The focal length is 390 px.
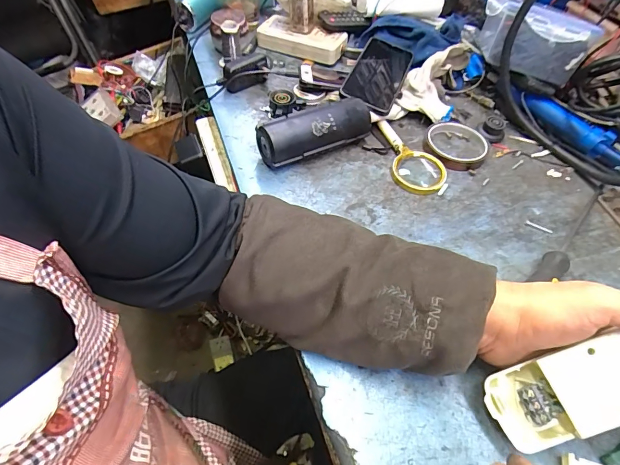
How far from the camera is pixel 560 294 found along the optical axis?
28.7 centimetres

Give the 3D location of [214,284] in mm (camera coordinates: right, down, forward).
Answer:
(-83, 45, 334)

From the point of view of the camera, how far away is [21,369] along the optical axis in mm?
208

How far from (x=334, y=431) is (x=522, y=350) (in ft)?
0.531

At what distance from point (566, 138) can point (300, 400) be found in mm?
581

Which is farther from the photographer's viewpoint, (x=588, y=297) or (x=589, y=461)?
(x=589, y=461)

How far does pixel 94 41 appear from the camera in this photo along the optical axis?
1695 mm

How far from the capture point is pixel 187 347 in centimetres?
117.2

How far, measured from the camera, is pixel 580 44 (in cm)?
50.3

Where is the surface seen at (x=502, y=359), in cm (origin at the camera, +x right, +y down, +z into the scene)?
(15.6, 10.3, 31.3)

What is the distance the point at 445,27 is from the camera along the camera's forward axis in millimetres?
645

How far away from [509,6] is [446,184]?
247mm

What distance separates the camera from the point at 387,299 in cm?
31.0

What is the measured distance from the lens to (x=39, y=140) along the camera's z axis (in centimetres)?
22.2

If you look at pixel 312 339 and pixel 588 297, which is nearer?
pixel 588 297

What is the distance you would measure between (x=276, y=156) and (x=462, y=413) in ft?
1.107

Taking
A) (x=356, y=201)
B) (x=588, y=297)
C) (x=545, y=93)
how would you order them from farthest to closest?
1. (x=545, y=93)
2. (x=356, y=201)
3. (x=588, y=297)

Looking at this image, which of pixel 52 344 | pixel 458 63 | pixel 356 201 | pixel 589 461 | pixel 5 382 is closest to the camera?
pixel 5 382

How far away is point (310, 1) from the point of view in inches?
24.88

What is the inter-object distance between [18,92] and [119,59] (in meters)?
0.785

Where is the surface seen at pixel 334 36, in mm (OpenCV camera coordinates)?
(43, -337, 662)

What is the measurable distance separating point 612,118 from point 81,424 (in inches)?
27.23
